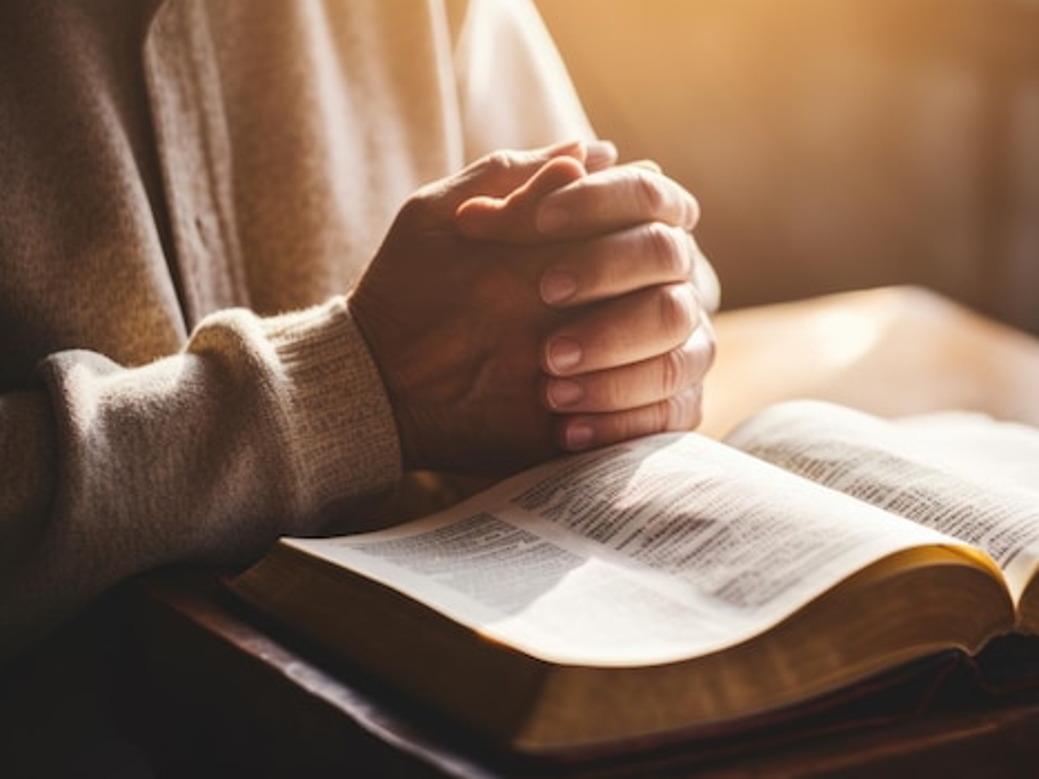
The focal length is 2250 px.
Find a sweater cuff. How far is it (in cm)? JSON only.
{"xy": [337, 406], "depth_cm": 81.3}
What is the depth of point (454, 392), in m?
0.84
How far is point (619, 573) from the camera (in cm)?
71.2
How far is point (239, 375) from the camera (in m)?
0.81
